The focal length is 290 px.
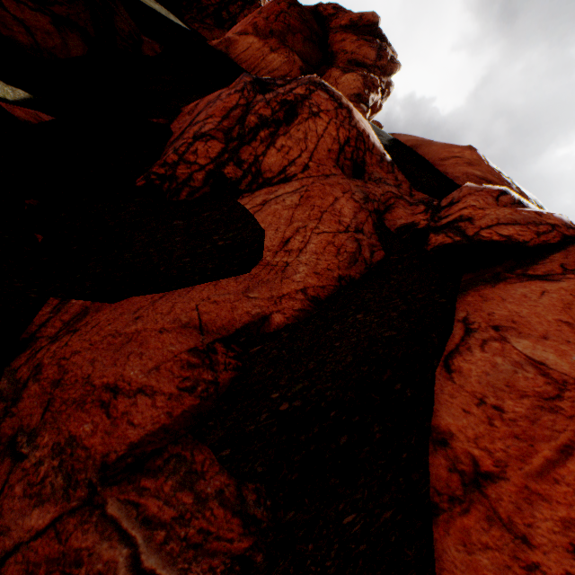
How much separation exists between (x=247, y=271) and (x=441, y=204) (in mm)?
4189

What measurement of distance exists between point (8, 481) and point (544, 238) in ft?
25.7

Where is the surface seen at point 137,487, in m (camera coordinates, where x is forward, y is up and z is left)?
(3.01, -2.10, 1.58)

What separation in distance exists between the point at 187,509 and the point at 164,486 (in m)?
0.34

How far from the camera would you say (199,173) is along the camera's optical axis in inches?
239

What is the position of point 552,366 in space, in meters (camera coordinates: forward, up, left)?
(3.34, -0.91, -3.09)

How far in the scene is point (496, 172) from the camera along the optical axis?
8.27m

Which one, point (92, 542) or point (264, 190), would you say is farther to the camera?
point (264, 190)

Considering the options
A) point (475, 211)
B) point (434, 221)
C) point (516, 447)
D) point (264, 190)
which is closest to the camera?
point (516, 447)

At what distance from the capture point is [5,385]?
12.1 ft

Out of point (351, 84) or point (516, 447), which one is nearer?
point (516, 447)

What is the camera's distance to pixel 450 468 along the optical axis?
3299mm

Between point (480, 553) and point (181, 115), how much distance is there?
36.0ft

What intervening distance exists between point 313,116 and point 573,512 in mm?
7268

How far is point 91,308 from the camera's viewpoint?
4.40 meters

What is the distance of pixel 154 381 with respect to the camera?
140 inches

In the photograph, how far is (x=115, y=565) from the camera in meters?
2.69

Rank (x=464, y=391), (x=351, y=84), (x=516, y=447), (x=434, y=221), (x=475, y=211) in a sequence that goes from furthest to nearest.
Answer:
(x=351, y=84) → (x=434, y=221) → (x=475, y=211) → (x=464, y=391) → (x=516, y=447)

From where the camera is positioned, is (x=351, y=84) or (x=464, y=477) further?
(x=351, y=84)

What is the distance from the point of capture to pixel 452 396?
12.1 feet

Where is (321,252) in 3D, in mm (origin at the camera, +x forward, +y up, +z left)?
(4781, 590, -560)

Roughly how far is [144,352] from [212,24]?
1568 inches

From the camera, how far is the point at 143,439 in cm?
324
